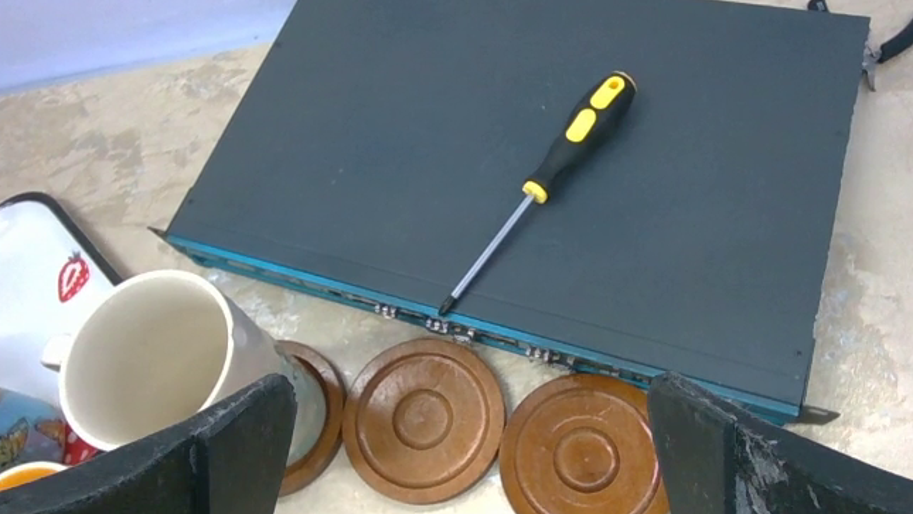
Question: left/right distance from the fingertips to the yellow-and-black screwdriver
1: left 78 mm
2: right 78 mm
Answer: 2

Question: left/right distance from the fingertips to the plain cream mug near (x=167, y=347)
1: left 170 mm
2: right 170 mm
Answer: 1

Question: left/right distance from the fingertips to the coaster near (x=426, y=411)
1: right 32 mm
2: left 32 mm
Answer: 2

Question: Would the plain cream mug near (x=167, y=347) remain out ahead of the end effector after it moves 300 mm forward?
1: No
2: Yes
Answer: 1

Question: Robot self-check: advance 57 mm in gripper direction; still short of the coaster near (x=426, y=411)?
1: No
2: Yes
Answer: 2

